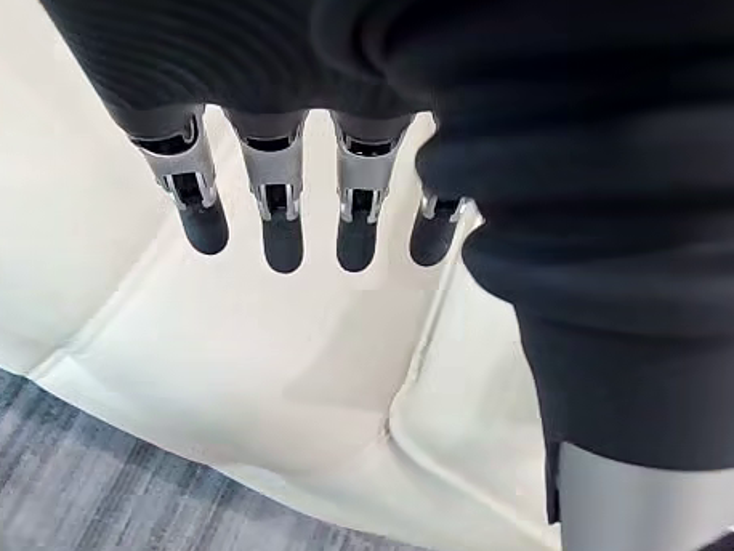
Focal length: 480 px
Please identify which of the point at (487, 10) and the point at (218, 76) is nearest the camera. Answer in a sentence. That would be the point at (487, 10).
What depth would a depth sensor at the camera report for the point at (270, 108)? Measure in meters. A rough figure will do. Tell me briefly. Depth: 0.09 m.
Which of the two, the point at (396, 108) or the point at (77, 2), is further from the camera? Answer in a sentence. I'd go with the point at (396, 108).
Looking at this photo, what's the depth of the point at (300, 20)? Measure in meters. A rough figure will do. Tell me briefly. Approximately 0.06 m.
